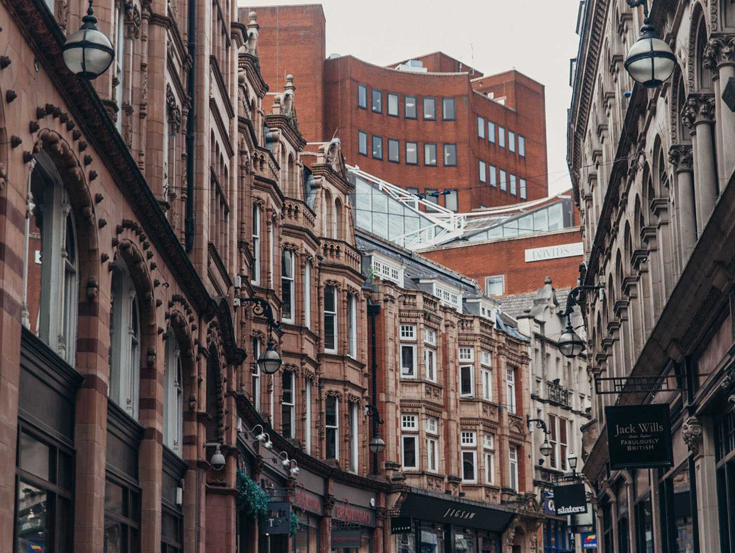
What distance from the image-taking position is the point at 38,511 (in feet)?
43.4

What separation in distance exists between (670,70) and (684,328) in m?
5.26

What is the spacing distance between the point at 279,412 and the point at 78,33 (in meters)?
26.5

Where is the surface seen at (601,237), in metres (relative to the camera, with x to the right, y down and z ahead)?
(6.48, -1.09, 32.28)

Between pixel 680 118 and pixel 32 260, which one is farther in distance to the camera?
pixel 680 118

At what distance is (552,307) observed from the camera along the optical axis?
227 ft

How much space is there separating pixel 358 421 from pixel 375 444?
296cm

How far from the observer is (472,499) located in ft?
179

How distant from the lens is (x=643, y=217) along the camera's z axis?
2448 cm

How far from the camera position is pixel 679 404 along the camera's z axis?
20.3 m

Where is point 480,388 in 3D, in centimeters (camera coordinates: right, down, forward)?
(547, 541, 5647)

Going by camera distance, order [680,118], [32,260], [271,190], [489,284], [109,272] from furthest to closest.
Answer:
[489,284] > [271,190] > [680,118] > [109,272] > [32,260]

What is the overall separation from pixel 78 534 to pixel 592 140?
2454cm

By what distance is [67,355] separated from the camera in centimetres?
1476

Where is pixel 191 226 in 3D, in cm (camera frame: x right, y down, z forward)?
(-363, -104, 2405)

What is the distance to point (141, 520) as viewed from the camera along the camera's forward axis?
18578 mm

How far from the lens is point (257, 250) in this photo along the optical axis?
36.8 meters

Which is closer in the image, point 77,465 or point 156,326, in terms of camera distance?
point 77,465

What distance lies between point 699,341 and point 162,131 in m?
9.88

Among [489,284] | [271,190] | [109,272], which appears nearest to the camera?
[109,272]

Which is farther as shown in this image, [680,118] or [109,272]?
[680,118]

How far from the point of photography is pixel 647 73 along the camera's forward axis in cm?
1410

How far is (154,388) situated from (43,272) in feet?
17.6
